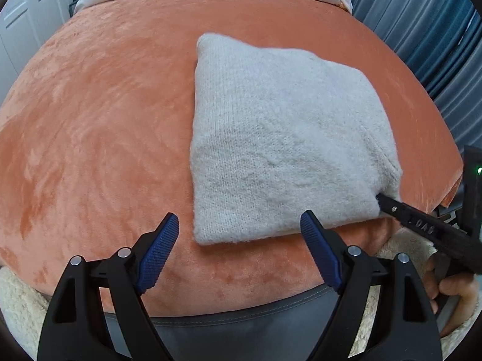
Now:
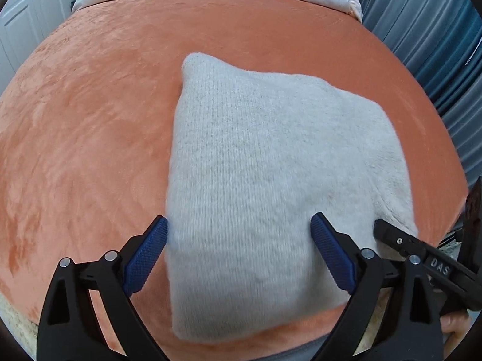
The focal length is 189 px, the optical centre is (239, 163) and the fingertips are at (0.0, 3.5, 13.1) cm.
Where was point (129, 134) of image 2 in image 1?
[152, 96]
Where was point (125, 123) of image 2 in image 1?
[148, 89]
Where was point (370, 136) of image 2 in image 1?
[351, 91]
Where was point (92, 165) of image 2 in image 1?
[118, 120]
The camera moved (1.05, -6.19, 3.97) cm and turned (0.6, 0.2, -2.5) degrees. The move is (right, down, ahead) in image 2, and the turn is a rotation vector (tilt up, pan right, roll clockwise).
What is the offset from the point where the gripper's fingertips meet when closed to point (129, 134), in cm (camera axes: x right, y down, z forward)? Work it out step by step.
Match in image 1: (152, 96)
Lens distortion: too large to triangulate
Depth ≈ 18.8 cm
Right of the camera ≈ -12.6 cm
Down from the camera ≈ -3.4 cm
From the fingertips = (right, down, depth) − fingertips = (-12.6, -3.4, 18.8) − (0.0, 3.5, 13.1) = (-12.6, -6.9, 5.7) cm
Between the fingers? no
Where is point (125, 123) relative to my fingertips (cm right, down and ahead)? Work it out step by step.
Match in image 1: (148, 89)
Lens distortion: too large to triangulate
Depth ≈ 19.4 cm
Right of the camera ≈ -13.7 cm
Down from the camera ≈ -4.9 cm
From the fingertips = (right, down, depth) − fingertips = (-13.7, -4.9, 19.4) − (0.0, 3.5, 13.1) = (-13.7, -8.4, 6.3) cm
Between the fingers? no
